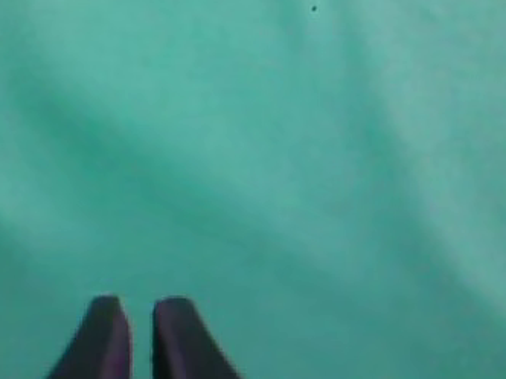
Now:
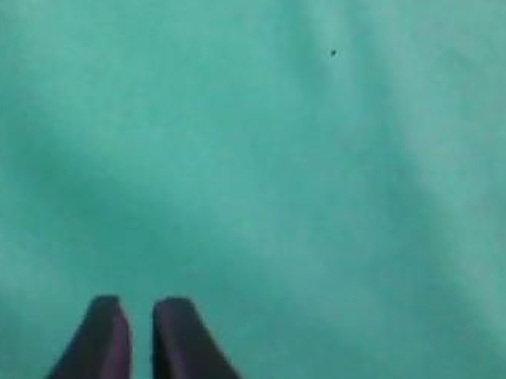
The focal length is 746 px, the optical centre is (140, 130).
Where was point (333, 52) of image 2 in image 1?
[313, 8]
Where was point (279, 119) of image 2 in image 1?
[263, 68]
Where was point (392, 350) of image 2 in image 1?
[362, 277]
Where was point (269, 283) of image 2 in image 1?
[251, 216]
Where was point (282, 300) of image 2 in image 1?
[263, 231]
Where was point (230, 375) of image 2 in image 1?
on the gripper
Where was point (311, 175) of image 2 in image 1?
[292, 119]
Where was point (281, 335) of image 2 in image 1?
[261, 262]
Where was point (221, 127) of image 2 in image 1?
[210, 74]
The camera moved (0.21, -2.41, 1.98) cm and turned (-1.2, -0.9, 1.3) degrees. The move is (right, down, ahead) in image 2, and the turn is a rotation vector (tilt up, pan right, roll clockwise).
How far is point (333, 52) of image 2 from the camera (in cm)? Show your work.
In image 1: (313, 8)
Lens distortion: small
Corrected for the turn = (313, 8) rotated by (1.2, 0.9, -1.3) degrees = (323, -13)
Parallax in y = -13 − 52 = -65 px
Pixels from centre = -13 − 130 = -143 px
Depth = (focal length × move down − pixels from centre × move ahead) / parallax = (746 × (-2.41) − (-143) × 1.98) / (-65) = (-1797.86 − (-283.14)) / (-65) = -1514.72 / (-65) = 23.3 cm
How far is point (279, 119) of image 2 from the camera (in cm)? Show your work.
In image 1: (263, 68)
Lens distortion: small
Corrected for the turn = (263, 68) rotated by (1.2, 0.9, -1.3) degrees = (274, 49)
Parallax in y = 49 − 119 = -70 px
Pixels from centre = 49 − 130 = -81 px
Depth = (focal length × move down − pixels from centre × move ahead) / parallax = (746 × (-2.41) − (-81) × 1.98) / (-70) = (-1797.86 − (-160.38)) / (-70) = -1637.48 / (-70) = 23.4 cm
